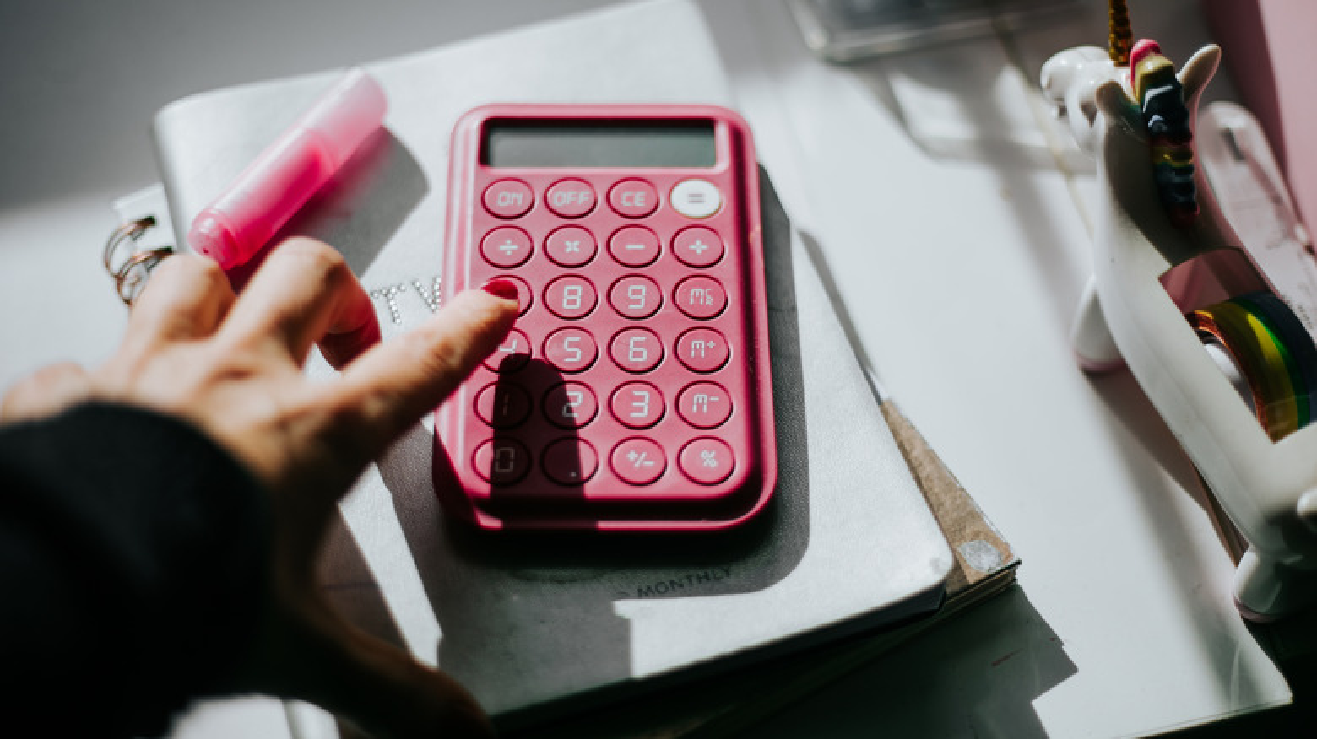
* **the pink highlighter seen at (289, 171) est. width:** 0.02 meters.
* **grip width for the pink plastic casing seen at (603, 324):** 0.10 meters.
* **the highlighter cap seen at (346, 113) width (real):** 0.02 meters.
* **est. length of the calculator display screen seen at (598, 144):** 0.08 meters.
